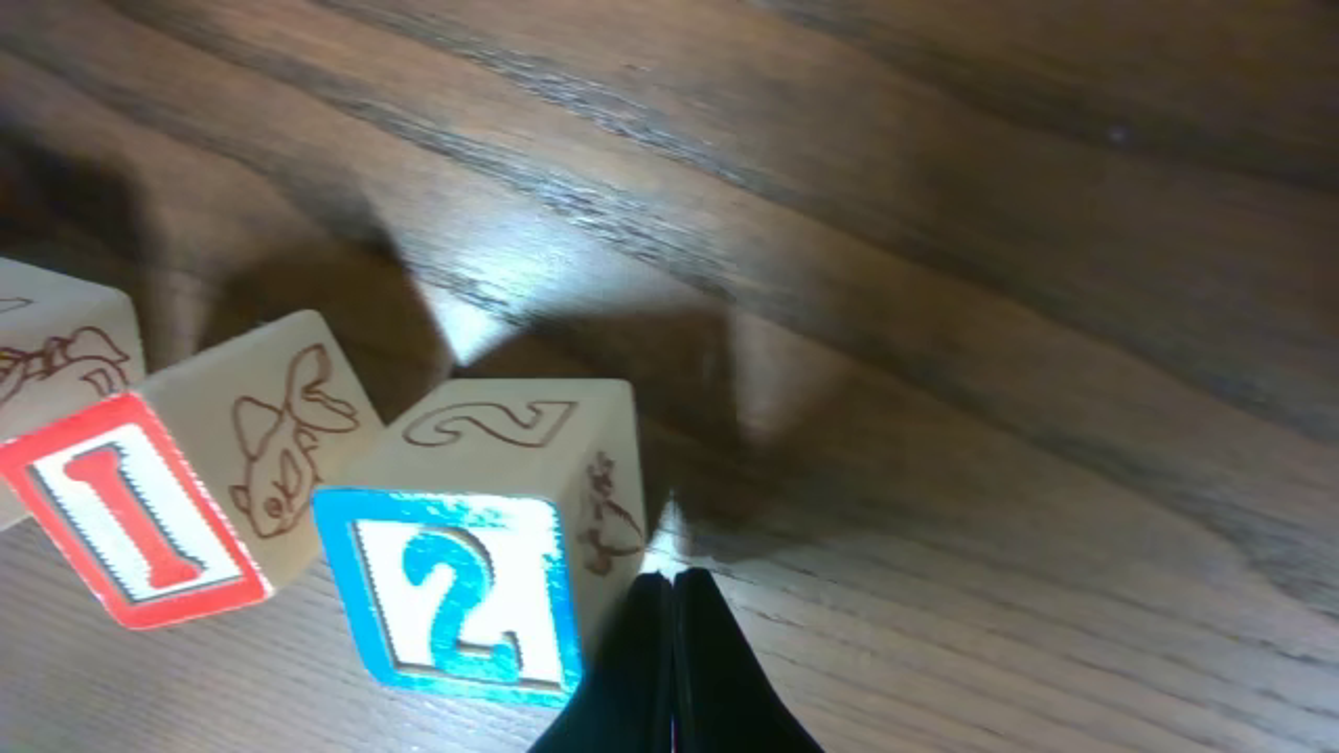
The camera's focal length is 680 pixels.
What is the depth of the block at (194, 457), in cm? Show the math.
Actual size: about 3.0 cm
Opposite edges: (155, 374), (260, 599)
Apparent size = sqrt((260 - 155)^2 + (599 - 374)^2) = 248 px
Depth = focal length * actual size / apparent size = 680 * 3.0 / 248 = 8.2 cm
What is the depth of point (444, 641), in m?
0.079
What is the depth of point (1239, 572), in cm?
8.6
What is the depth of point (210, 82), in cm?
9.1
